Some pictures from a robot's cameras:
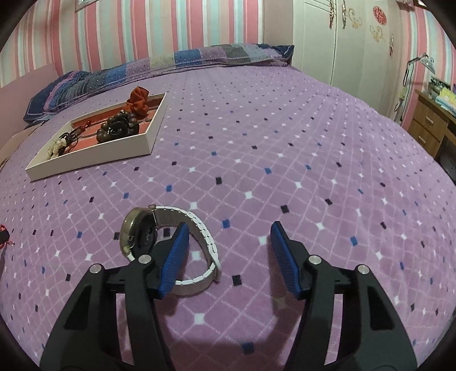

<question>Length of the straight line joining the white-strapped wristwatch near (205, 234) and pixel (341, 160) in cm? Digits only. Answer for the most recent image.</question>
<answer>20.3</answer>
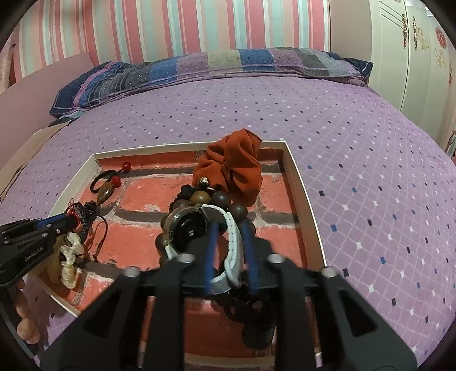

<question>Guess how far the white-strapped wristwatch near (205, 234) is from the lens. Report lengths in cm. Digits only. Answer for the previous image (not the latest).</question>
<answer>11.7</answer>
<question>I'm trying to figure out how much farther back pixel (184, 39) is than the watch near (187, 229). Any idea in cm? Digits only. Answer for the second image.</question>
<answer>93.9</answer>
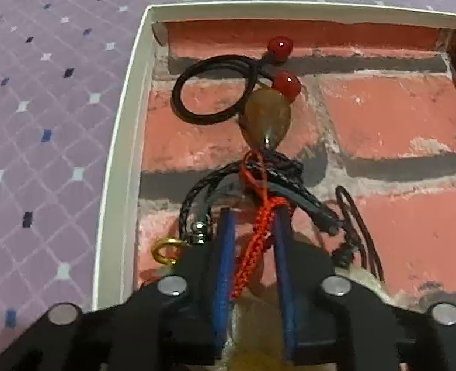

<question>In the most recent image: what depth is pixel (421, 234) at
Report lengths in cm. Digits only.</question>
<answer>15.1</answer>
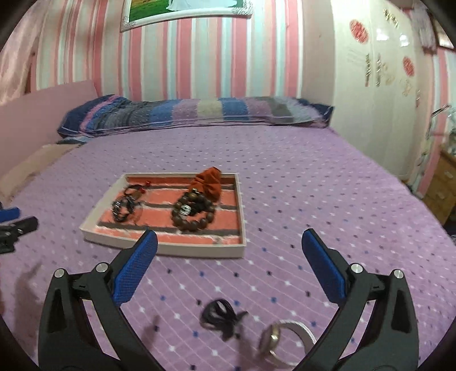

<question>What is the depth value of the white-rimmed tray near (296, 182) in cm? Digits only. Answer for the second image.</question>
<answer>18.2</answer>
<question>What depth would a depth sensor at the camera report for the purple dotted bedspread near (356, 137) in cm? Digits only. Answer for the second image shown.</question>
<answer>28.3</answer>
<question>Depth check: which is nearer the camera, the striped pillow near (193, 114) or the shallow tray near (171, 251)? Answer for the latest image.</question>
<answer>shallow tray</answer>
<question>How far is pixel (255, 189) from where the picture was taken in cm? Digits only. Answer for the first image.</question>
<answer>16.9</answer>
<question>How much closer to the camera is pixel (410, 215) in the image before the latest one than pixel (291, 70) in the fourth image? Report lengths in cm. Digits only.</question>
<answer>125.8</answer>
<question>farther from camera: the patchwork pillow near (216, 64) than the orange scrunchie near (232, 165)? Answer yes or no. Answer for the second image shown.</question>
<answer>Yes</answer>
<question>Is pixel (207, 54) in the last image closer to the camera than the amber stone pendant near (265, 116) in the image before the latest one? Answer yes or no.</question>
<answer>No</answer>
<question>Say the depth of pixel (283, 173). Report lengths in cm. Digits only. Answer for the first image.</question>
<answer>18.4</answer>
